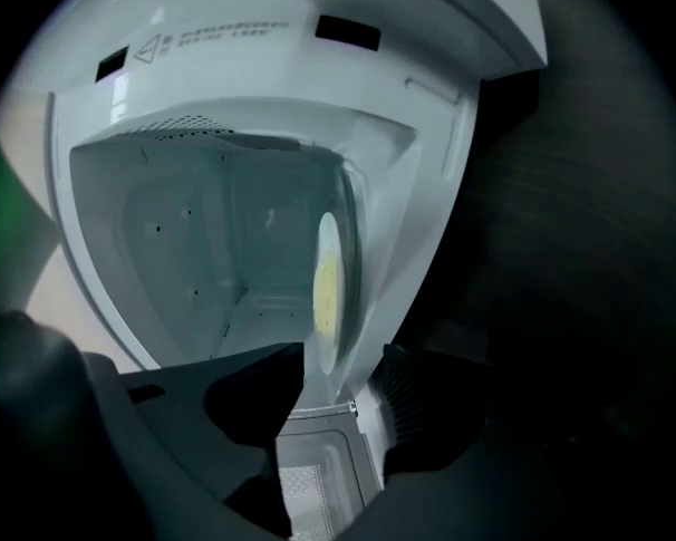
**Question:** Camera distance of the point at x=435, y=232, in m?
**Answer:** 0.077 m.

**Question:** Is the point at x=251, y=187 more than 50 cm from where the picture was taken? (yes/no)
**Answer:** No.

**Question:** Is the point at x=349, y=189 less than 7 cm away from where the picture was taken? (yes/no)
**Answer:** No.

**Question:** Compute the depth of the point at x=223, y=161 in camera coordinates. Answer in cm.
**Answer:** 20.1 cm.

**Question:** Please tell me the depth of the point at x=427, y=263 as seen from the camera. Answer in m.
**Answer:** 0.087 m.

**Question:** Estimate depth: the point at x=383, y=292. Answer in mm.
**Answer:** 93 mm.

